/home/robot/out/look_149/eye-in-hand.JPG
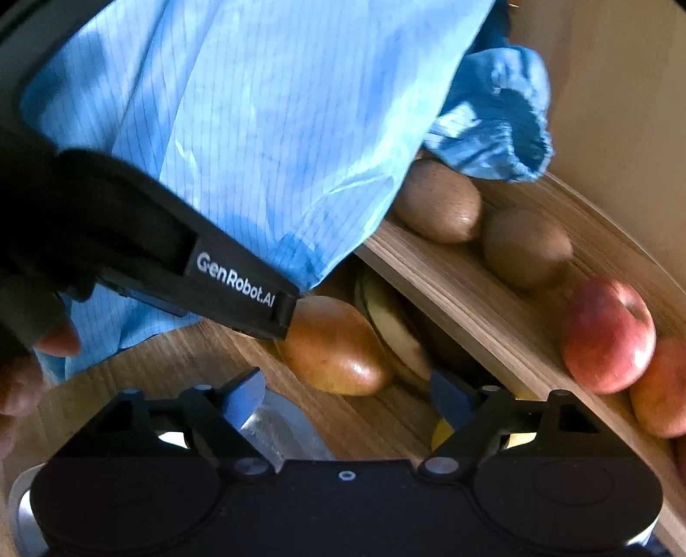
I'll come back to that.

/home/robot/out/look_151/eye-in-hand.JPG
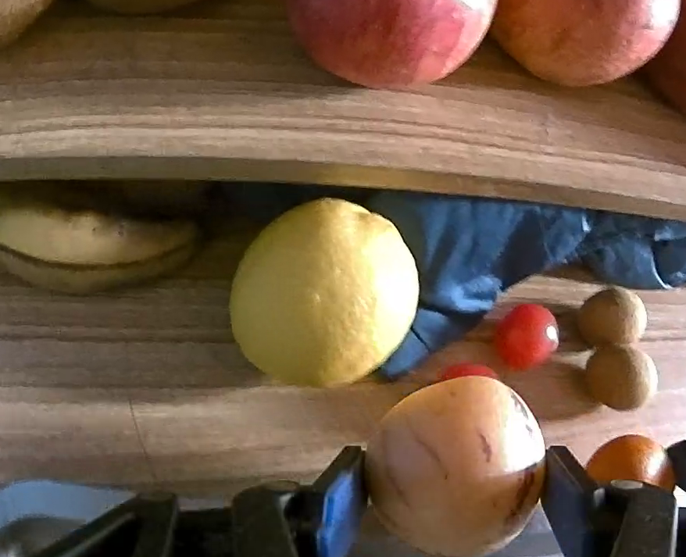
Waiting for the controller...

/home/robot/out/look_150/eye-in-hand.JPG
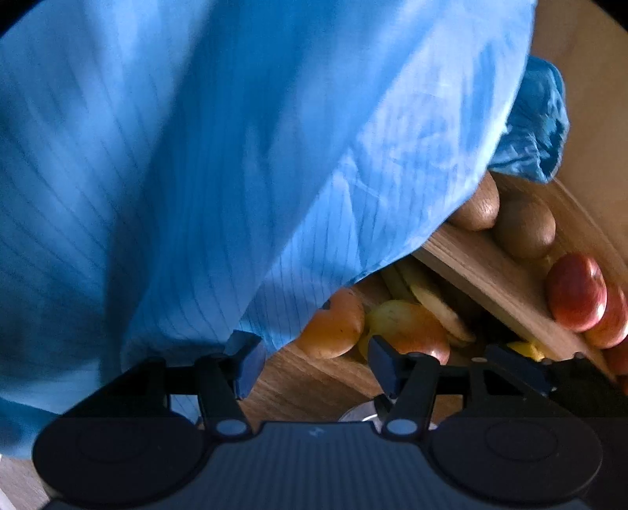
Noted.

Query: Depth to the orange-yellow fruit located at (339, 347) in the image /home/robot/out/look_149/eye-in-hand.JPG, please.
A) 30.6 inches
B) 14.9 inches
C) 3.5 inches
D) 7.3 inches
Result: D)
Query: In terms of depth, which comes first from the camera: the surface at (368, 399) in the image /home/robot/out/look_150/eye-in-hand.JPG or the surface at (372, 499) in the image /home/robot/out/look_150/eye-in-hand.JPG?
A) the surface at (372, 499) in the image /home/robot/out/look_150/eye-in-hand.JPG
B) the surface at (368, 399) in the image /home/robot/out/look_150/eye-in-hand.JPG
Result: A)
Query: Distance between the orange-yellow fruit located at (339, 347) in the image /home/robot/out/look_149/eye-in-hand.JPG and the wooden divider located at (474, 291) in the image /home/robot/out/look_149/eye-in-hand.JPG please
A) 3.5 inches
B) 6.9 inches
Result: A)
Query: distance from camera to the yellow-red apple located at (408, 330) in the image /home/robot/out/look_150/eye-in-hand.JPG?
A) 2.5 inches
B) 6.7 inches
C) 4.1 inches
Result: B)
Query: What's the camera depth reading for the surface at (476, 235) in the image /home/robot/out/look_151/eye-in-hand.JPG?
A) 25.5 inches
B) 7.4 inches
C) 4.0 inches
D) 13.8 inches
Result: B)
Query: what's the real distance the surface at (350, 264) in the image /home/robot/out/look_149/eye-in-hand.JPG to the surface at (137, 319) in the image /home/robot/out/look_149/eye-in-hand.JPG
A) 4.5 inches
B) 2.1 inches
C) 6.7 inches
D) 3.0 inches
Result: C)
